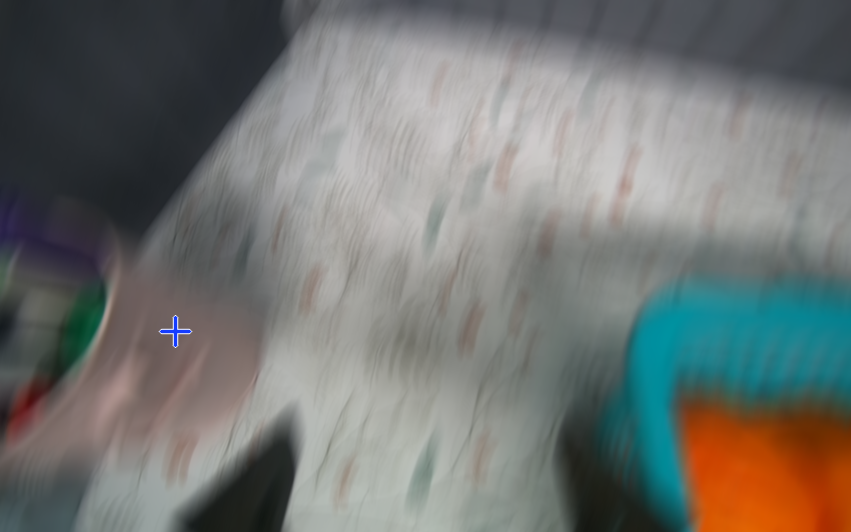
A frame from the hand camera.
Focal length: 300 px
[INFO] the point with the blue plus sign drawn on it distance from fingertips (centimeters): 13.0
